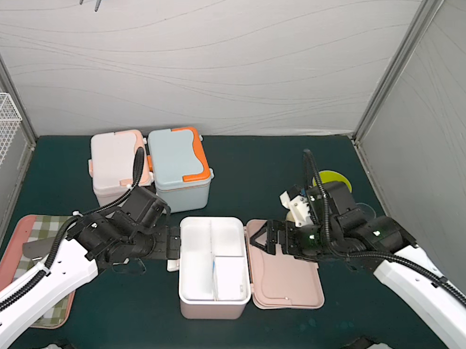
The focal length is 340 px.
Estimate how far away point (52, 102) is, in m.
1.157
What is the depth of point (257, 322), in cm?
84.0
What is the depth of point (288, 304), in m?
0.769
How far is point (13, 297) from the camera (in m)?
0.432
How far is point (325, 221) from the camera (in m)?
0.591
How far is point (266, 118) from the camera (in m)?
1.216
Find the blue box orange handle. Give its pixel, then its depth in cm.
(185, 175), 93.3 cm
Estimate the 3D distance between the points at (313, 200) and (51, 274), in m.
0.435
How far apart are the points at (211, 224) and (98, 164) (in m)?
0.359
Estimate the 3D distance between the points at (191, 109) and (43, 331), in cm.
79.2
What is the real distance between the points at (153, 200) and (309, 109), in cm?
82.3
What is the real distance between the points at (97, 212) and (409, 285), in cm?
47.8
